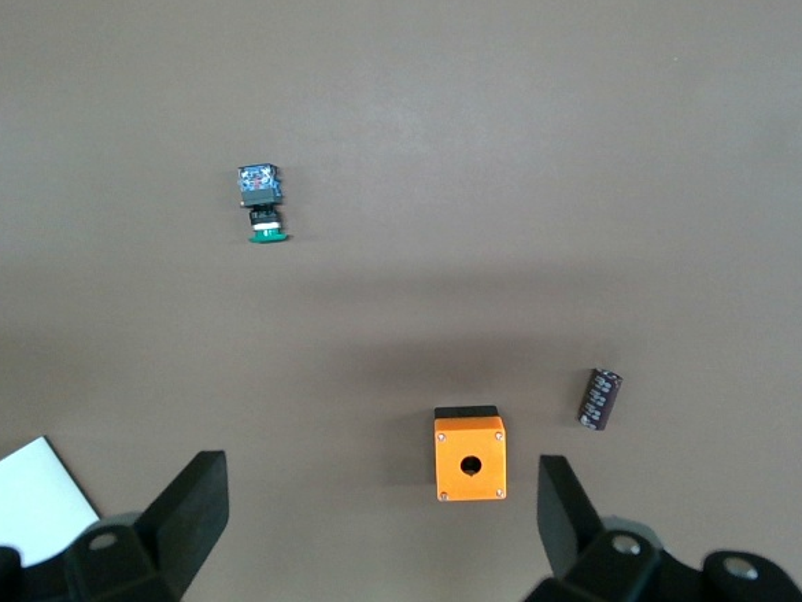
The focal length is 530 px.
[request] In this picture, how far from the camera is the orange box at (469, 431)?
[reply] Roughly 544 mm.
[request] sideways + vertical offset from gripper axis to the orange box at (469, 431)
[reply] Right 62 mm, then down 144 mm.
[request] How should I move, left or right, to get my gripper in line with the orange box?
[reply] Right.
